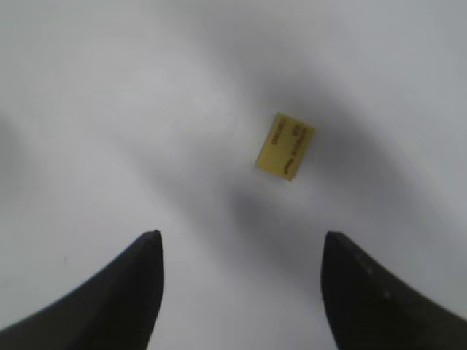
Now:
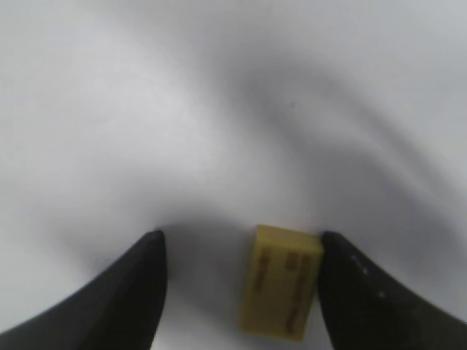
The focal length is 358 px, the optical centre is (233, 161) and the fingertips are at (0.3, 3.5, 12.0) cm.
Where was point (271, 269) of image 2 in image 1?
[283, 132]
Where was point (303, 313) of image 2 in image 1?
[296, 163]
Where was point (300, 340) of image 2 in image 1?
[291, 180]
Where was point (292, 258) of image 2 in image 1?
[296, 128]
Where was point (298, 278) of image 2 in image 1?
[298, 141]
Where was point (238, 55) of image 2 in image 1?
out of view
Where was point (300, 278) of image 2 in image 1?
[298, 141]
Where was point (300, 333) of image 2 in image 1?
[292, 175]
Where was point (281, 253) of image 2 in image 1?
[291, 124]
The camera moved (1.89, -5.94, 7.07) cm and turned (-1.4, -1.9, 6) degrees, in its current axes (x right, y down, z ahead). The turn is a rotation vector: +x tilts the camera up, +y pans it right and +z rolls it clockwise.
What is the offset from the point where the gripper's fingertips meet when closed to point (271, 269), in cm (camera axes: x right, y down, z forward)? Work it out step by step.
Match in image 1: (283, 132)
Lens distortion: small
Without the rotation = (283, 132) rotated by (1.4, 1.9, -6) degrees = (291, 117)
Disparity in y = 117 - 269 = -152 px
Pixels from centre = 117 - 161 = -44 px
Depth = (focal length * move down - pixels from centre * move ahead) / disparity = (358 * (-5.94) - (-44) * 7.07) / (-152) = (-2126.52 - (-311.08)) / (-152) = -1815.44 / (-152) = 11.9 cm
Right of the camera = (x - centre x) * depth / focal length = (271 - 233) * 11.9 / 358 = 1.3 cm
Down from the camera = (y - centre y) * depth / focal length = (269 - 161) * 11.9 / 358 = 3.6 cm
From the fingertips = (right, down, depth) - fingertips = (1.3, 3.6, 11.9) - (0.3, 3.5, 12.0) = (1.0, 0.1, -0.1) cm
Is that point where the fingertips would close? yes
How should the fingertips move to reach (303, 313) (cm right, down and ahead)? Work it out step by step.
Match in image 1: (296, 163)
Lens distortion: small
Without the rotation = (296, 163) rotated by (1.4, 1.9, -6) degrees = (308, 147)
Disparity in y = 147 - 313 = -166 px
Pixels from centre = 147 - 161 = -14 px
Depth = (focal length * move down - pixels from centre * move ahead) / disparity = (358 * (-5.94) - (-14) * 7.07) / (-166) = (-2126.52 - (-98.98)) / (-166) = -2027.54 / (-166) = 12.2 cm
Right of the camera = (x - centre x) * depth / focal length = (303 - 233) * 12.2 / 358 = 2.4 cm
Down from the camera = (y - centre y) * depth / focal length = (313 - 161) * 12.2 / 358 = 5.2 cm
From the fingertips = (right, down, depth) - fingertips = (2.4, 5.2, 12.2) - (0.3, 3.5, 12.0) = (2.1, 1.7, 0.2) cm
Is that point where the fingertips would close? maybe
